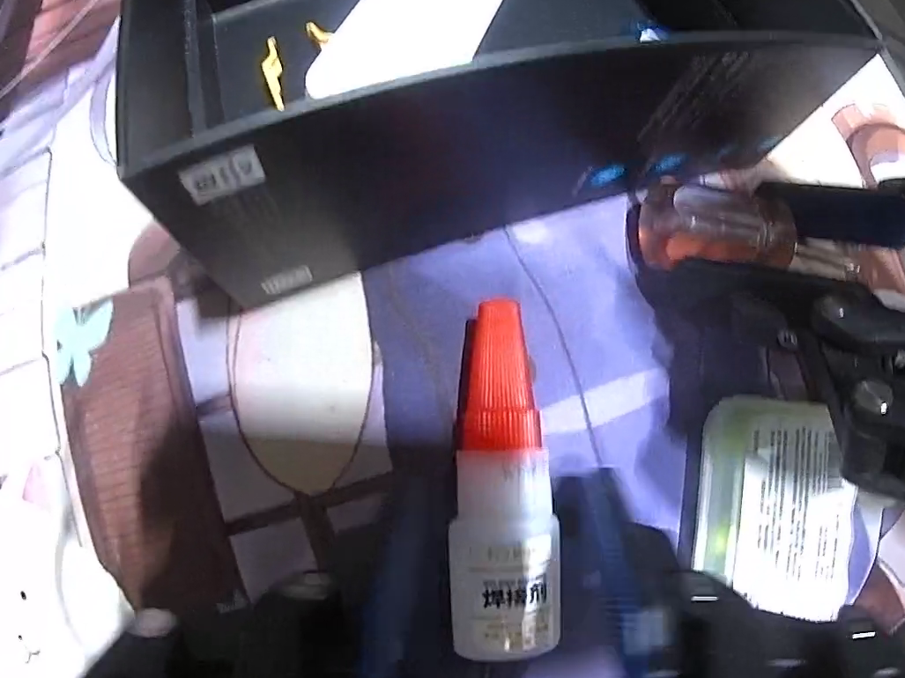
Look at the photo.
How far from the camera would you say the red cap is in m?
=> 0.125 metres
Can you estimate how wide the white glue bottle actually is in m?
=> 0.021 metres
